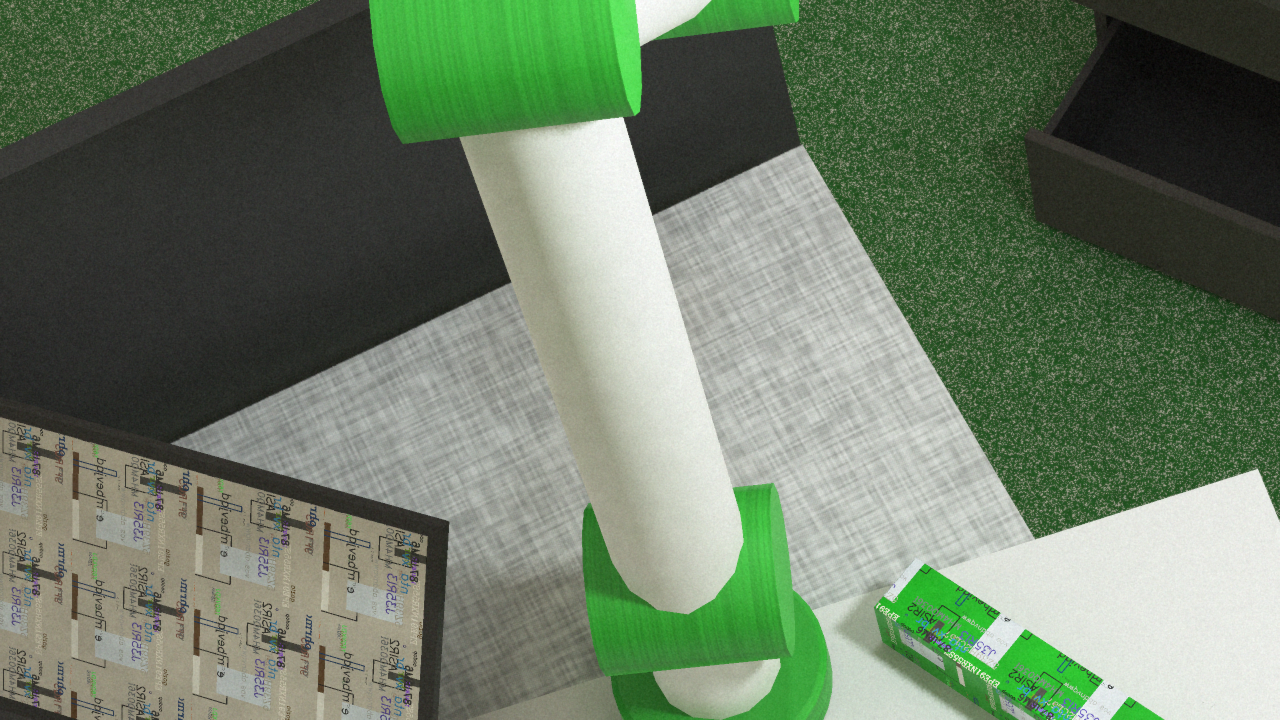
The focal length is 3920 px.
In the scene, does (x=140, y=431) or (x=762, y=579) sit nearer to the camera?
(x=762, y=579)

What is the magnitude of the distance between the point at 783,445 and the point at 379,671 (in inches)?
11.89

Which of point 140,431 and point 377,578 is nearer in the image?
point 377,578

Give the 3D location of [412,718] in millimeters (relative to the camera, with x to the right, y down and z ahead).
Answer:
(-129, 204, 2225)

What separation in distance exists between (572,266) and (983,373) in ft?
5.202

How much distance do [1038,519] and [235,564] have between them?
3.972 feet

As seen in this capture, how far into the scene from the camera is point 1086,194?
3.345 meters

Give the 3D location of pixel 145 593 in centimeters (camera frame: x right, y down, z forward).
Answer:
(-28.6, 13.5, 226.6)

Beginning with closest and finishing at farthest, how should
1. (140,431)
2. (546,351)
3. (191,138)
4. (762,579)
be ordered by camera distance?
(546,351) → (762,579) → (191,138) → (140,431)

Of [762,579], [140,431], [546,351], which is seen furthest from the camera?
[140,431]

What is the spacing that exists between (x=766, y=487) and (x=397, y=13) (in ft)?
1.791

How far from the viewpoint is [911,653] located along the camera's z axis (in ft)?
7.431

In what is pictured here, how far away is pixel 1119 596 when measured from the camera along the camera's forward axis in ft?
7.468

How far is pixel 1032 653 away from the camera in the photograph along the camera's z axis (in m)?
2.215

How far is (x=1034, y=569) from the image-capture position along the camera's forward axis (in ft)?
7.527

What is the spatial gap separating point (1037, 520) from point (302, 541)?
3.987 feet

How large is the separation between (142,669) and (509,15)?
2.395ft

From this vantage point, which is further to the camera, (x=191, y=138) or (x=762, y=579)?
(x=191, y=138)

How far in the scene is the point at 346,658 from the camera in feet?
7.305

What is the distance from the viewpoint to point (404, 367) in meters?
2.437

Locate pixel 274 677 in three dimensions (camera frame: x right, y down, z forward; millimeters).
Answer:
(-210, 183, 2253)

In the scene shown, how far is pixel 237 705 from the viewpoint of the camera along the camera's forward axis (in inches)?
89.46

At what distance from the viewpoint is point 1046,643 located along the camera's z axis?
2.217 metres
